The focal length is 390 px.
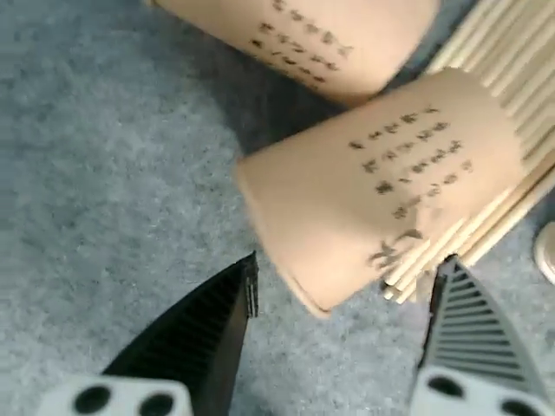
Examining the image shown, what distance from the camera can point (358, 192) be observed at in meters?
0.12

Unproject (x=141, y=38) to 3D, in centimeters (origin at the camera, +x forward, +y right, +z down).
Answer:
(17.6, -6.0, -7.6)

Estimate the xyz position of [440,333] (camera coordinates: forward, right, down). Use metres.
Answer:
(0.089, 0.037, 0.028)

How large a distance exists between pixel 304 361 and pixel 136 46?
0.18 m

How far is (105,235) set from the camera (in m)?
0.20

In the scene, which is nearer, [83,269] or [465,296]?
[465,296]

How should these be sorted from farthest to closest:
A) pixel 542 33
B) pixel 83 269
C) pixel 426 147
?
pixel 83 269, pixel 542 33, pixel 426 147

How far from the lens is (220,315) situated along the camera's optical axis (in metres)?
0.10

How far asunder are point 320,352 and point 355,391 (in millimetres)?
31

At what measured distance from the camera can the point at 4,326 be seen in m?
0.21

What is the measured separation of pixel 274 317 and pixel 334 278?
0.09 meters

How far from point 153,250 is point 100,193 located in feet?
0.12

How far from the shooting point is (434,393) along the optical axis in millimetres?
72

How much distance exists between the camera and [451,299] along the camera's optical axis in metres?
0.10

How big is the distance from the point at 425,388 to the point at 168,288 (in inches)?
6.10

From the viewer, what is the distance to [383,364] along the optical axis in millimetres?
212

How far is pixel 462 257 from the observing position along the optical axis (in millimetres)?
194

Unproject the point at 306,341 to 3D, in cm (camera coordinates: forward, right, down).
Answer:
(20.9, 1.6, 7.1)

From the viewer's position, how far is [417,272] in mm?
194

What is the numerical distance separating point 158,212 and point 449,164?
0.438 feet

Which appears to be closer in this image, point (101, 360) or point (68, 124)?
point (68, 124)

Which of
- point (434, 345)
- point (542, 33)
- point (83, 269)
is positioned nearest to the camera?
point (434, 345)

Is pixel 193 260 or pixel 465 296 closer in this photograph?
pixel 465 296
